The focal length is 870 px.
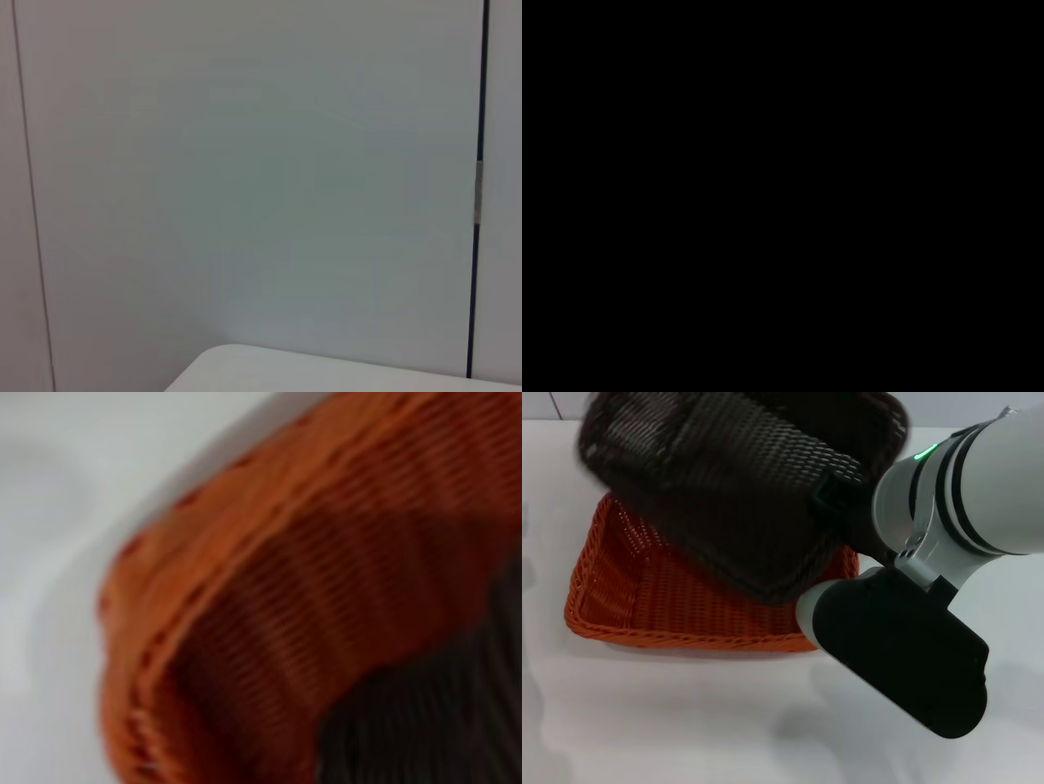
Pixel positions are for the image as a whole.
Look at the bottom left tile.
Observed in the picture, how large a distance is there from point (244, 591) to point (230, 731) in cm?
5.7

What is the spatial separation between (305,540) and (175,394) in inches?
2.91

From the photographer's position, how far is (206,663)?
32.1 cm

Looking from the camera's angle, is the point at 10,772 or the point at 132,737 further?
the point at 10,772

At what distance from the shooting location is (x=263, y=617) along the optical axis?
327 mm

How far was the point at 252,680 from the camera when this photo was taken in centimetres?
33.4

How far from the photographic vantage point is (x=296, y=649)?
1.114ft

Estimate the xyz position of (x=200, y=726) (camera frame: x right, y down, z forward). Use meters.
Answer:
(-0.022, 0.050, 0.320)

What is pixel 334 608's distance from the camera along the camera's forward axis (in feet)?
1.121

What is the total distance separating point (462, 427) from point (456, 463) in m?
0.015

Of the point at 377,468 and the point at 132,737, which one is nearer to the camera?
the point at 132,737

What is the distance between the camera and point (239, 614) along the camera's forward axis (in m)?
0.321

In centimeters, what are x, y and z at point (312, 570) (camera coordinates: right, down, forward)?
(2.0, -0.7, 33.0)

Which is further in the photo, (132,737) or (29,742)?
(29,742)

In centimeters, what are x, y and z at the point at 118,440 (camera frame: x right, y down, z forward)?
(-4.7, -4.9, 28.6)

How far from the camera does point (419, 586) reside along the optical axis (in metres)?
0.360

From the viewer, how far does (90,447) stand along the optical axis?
28.2 centimetres

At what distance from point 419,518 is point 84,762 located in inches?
6.23

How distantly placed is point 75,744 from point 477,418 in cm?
19.7

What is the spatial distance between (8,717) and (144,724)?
107 millimetres

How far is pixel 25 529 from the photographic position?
0.928ft
